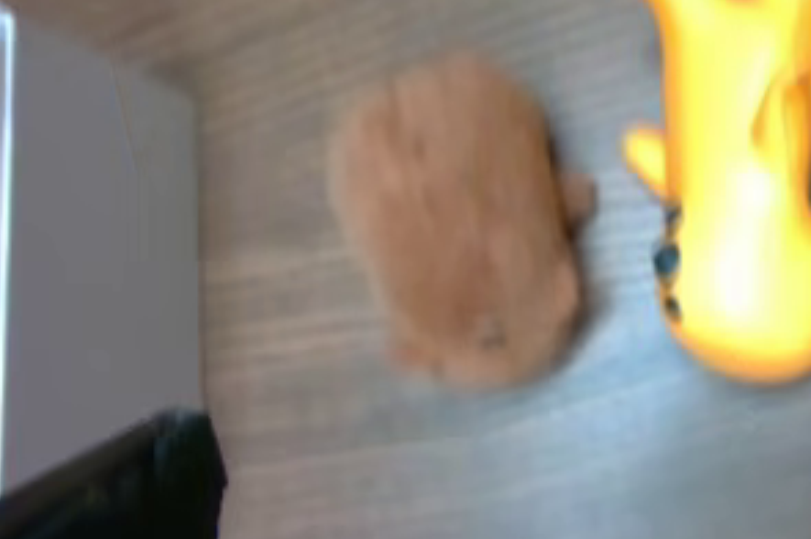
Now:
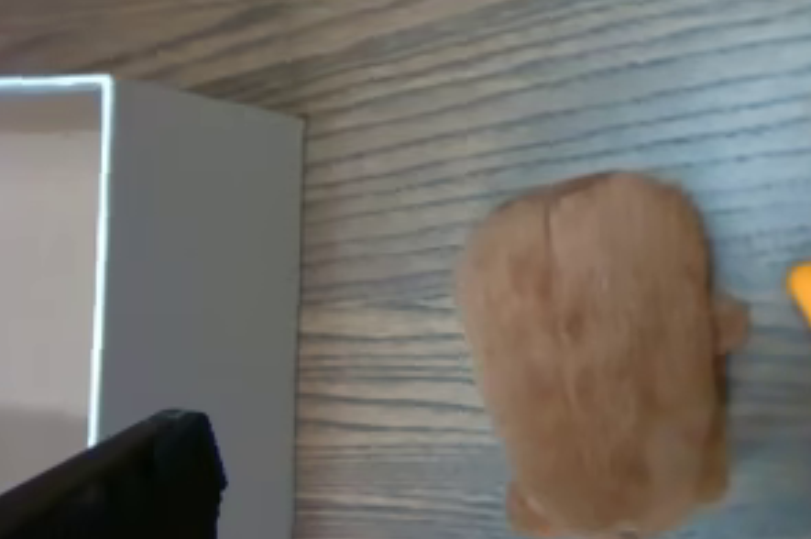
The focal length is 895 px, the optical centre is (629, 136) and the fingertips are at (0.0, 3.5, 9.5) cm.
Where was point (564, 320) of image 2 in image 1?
[410, 150]
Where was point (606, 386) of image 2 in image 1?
[449, 195]
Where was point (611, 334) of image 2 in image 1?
[450, 152]
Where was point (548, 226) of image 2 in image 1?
[392, 90]
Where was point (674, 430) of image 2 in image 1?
[516, 232]
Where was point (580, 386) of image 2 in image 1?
[428, 200]
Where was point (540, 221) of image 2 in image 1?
[386, 89]
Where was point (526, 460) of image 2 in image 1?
[390, 279]
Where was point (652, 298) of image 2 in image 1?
[485, 133]
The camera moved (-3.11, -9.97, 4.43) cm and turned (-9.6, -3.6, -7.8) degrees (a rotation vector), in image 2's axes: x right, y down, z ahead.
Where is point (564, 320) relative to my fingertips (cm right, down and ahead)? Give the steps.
Same point in image 1: (410, 150)
Lens distortion: small
With the camera's turn undone = (410, 150) rotated by (9.6, 3.6, 7.8) degrees = (476, -26)
Disparity in y = -26 − 320 = -346 px
Pixels from centre = -26 − 136 = -162 px
Depth = (focal length × move down − pixels from centre × move ahead) ÷ disparity = (895 × (-9.97) − (-162) × 4.43) ÷ (-346) = (-8923.15 − (-717.66)) ÷ (-346) = -8205.49 ÷ (-346) = 23.7 cm
Right of the camera = (x − centre x) × depth ÷ focal length = (564 − 629) × 23.7 ÷ 895 = -1.7 cm
Down from the camera = (y − centre y) × depth ÷ focal length = (320 − 136) × 23.7 ÷ 895 = 4.9 cm
From the fingertips = (right, down, depth) − fingertips = (-1.7, 4.9, 23.7) − (0.0, 3.5, 9.5) = (-1.7, 1.4, 14.2) cm
Is that point where the fingertips would close? no
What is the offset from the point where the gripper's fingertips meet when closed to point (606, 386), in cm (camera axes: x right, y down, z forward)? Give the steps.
Same point in image 1: (449, 195)
Lens distortion: small
With the camera's turn undone = (449, 195) rotated by (9.6, 3.6, 7.8) degrees = (510, 24)
Disparity in y = 24 − 386 = -362 px
Pixels from centre = 24 − 136 = -112 px
Depth = (focal length × move down − pixels from centre × move ahead) ÷ disparity = (895 × (-9.97) − (-112) × 4.43) ÷ (-362) = (-8923.15 − (-496.16)) ÷ (-362) = -8426.99 ÷ (-362) = 23.3 cm
Right of the camera = (x − centre x) × depth ÷ focal length = (606 − 629) × 23.3 ÷ 895 = -0.6 cm
Down from the camera = (y − centre y) × depth ÷ focal length = (386 − 136) × 23.3 ÷ 895 = 6.5 cm
From the fingertips = (right, down, depth) − fingertips = (-0.6, 6.5, 23.3) − (0.0, 3.5, 9.5) = (-0.6, 3.0, 13.8) cm
Is that point where the fingertips would close? no
